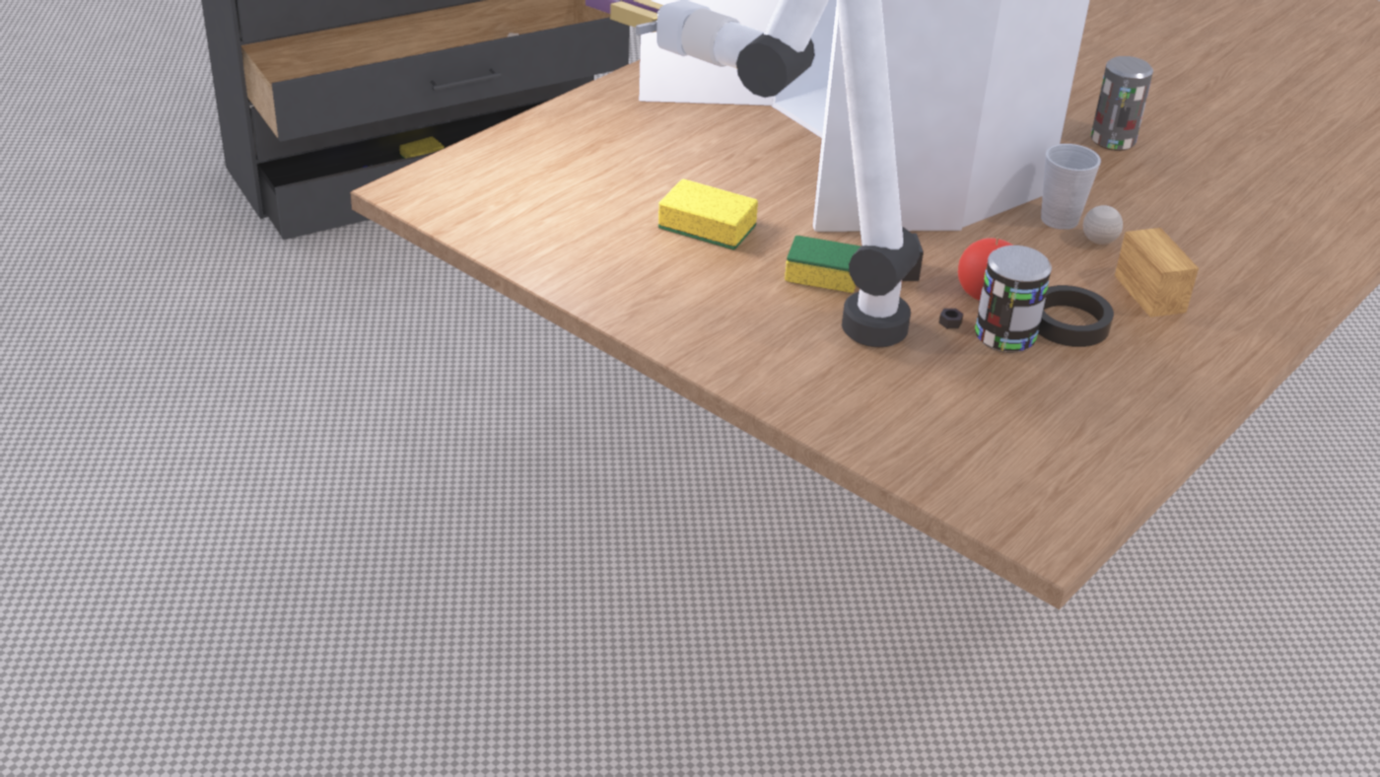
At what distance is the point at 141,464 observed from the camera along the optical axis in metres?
3.118

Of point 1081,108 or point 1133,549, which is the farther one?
point 1133,549

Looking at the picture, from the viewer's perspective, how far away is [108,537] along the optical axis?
116.27 inches

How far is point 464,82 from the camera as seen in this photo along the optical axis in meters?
3.634

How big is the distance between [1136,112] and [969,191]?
1.162 ft

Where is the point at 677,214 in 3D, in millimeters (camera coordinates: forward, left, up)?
(2088, 16, 225)

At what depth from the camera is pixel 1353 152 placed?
2373mm

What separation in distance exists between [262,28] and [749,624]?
1759 mm

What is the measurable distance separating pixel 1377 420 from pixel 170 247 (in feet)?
8.882

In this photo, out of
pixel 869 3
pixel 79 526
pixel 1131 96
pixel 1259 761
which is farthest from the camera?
pixel 79 526

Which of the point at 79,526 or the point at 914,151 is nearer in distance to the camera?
the point at 914,151

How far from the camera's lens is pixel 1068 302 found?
2010mm

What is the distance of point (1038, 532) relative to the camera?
5.494 feet

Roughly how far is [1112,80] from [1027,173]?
23.0 centimetres

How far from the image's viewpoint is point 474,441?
3222 mm

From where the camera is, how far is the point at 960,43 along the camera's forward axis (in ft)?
6.482

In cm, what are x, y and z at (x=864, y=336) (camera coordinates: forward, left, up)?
(191.5, -20.8, 6.1)
